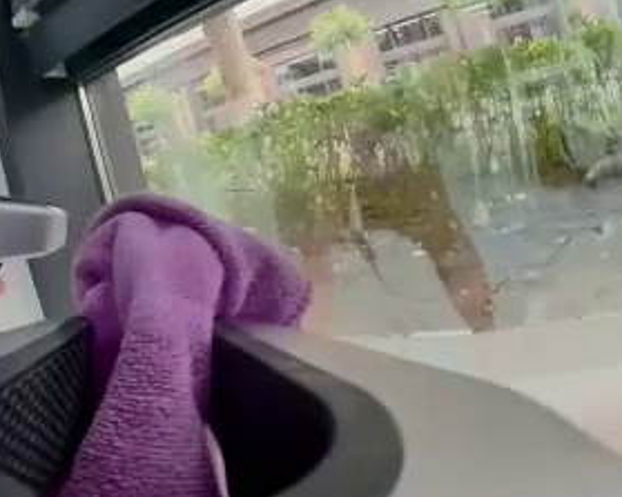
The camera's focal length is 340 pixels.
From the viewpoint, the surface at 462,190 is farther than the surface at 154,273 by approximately 24 cm.
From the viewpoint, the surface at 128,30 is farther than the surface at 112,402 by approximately 19 cm.
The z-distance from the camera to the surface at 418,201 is 34 cm.
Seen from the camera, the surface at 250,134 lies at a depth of 35 cm.
